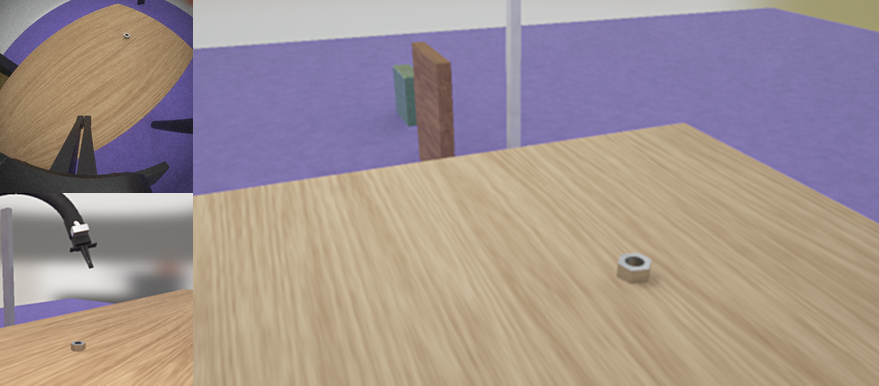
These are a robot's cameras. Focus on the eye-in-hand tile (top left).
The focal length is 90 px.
| lens-to-nut distance | 332 millimetres |
| Vertical gripper aim correction toward the nut (wrist cam) | up |
| TCP lateral offset to the nut | 163 millimetres to the right |
